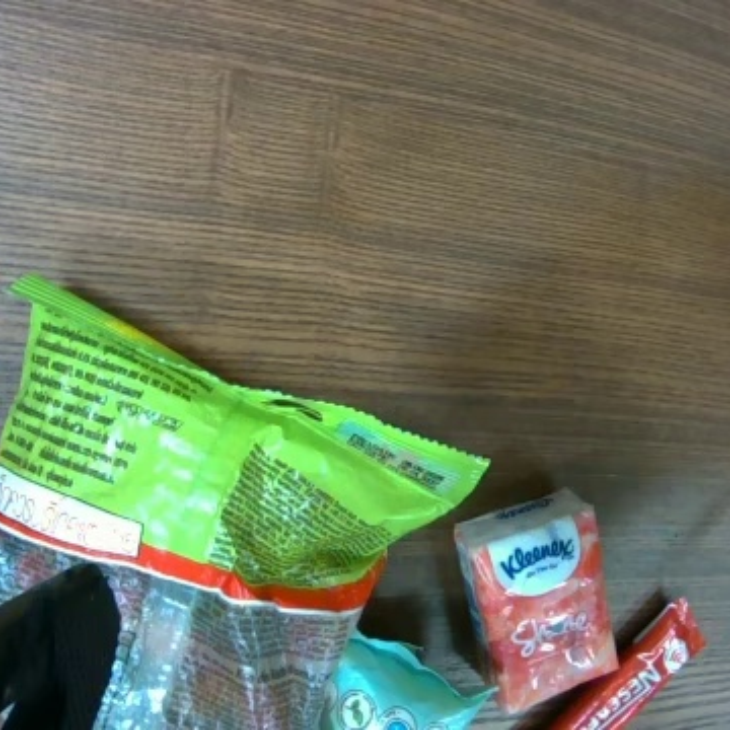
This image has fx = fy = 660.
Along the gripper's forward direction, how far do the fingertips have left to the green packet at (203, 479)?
~0.080 metres.
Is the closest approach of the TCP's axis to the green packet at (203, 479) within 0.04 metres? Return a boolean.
False
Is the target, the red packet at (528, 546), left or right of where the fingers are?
Right.
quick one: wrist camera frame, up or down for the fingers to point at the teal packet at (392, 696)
Down.
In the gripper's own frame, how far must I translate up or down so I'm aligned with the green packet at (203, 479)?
0.037 metres down.
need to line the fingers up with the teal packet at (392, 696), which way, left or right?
Left.
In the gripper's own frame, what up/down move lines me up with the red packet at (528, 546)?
0.094 metres down.
